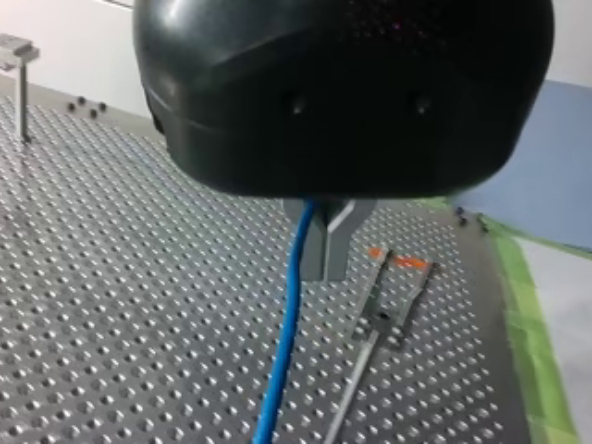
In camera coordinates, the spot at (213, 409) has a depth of 380 mm.
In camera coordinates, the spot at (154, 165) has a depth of 662 mm.
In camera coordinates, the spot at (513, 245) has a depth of 726 mm.
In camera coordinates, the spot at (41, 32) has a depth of 1158 mm.
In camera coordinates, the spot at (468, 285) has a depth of 607 mm.
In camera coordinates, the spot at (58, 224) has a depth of 515 mm.
